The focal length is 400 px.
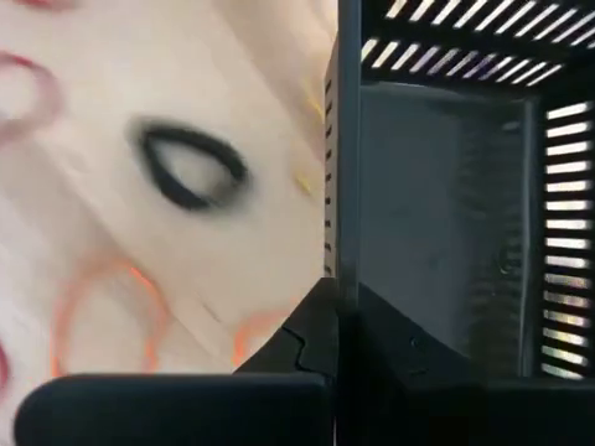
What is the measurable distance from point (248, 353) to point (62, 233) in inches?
4.15

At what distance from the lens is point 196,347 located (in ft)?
0.66

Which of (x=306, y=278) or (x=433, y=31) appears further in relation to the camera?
(x=306, y=278)

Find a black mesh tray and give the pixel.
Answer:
(508, 186)

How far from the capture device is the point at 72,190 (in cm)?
18.4

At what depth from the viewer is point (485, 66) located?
194 millimetres

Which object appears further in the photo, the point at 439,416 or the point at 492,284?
the point at 492,284

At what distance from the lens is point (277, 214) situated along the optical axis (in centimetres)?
21.6

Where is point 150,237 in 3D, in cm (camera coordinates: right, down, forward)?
(-7.0, 0.7, 19.5)

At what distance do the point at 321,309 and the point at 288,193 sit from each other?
139 millimetres

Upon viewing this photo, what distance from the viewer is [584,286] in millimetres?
193

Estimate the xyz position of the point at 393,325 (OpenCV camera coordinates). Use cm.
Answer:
(1.8, 1.9, 7.6)

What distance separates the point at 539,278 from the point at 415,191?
8.8 cm

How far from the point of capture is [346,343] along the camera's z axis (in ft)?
0.28

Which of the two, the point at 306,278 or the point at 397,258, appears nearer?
the point at 397,258

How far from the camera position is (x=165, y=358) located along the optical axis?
0.20 meters

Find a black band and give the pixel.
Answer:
(192, 165)

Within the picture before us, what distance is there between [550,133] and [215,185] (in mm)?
181

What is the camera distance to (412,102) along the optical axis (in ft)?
0.67
